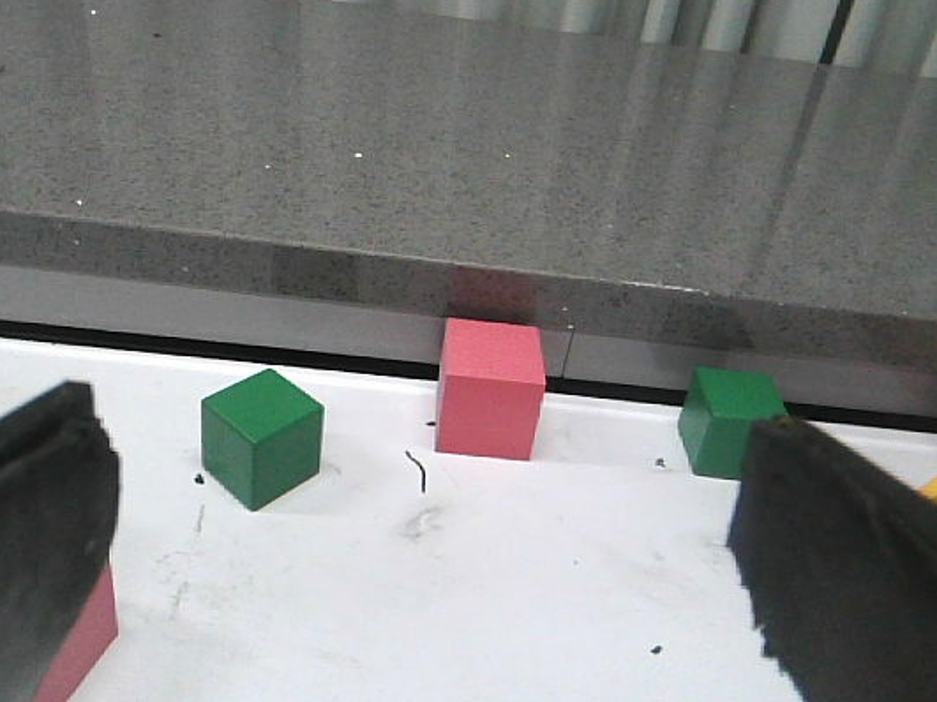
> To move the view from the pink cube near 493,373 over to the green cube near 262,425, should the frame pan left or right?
left
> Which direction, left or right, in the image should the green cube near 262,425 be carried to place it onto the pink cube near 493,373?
right
